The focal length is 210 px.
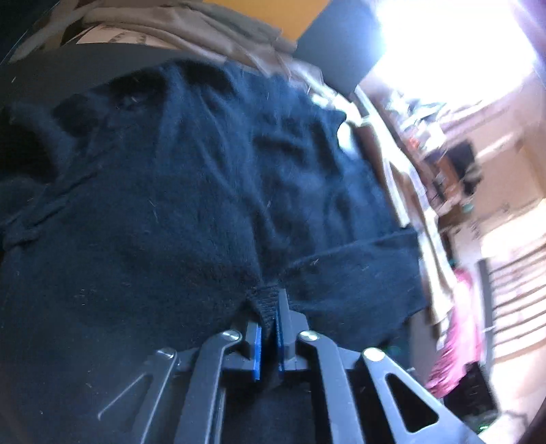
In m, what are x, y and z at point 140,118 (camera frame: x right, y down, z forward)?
(-0.094, -0.086, 0.114)

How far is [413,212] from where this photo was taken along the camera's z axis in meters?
0.367

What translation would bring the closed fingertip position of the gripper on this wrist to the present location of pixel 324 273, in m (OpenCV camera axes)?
(0.044, -0.006, 0.033)

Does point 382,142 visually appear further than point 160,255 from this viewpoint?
Yes

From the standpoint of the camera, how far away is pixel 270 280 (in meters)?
0.144

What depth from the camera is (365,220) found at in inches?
9.29

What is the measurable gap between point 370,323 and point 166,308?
0.556 ft

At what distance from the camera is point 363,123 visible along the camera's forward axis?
1.168 feet

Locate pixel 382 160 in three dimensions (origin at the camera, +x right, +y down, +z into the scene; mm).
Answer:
(208, -142, 333)

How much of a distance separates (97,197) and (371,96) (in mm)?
1506

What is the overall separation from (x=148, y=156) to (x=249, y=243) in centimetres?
9.1

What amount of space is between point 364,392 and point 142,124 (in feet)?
0.629

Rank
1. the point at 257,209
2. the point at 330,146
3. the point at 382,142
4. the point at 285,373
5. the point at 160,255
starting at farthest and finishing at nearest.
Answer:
the point at 382,142 > the point at 330,146 > the point at 257,209 > the point at 160,255 > the point at 285,373

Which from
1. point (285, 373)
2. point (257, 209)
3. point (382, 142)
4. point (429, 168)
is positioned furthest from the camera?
point (429, 168)

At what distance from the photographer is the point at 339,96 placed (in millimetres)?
667

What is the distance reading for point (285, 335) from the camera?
7.9 cm

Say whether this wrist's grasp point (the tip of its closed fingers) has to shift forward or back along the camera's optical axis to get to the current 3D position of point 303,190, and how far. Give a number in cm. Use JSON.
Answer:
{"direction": "forward", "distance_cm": 5.8}

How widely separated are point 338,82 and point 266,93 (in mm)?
739

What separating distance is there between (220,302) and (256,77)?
11.19 inches

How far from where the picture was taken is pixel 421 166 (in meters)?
1.015

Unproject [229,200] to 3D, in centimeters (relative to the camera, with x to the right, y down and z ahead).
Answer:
(-2.8, -2.5, 14.1)

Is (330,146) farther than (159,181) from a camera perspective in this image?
Yes

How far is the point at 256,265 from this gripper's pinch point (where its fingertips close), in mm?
21

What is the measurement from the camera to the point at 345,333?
0.149 meters

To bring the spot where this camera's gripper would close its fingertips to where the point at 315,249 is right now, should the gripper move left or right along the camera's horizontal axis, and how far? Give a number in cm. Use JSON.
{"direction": "right", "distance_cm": 3.8}

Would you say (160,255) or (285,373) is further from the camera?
(160,255)

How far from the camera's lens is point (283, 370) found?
65 millimetres
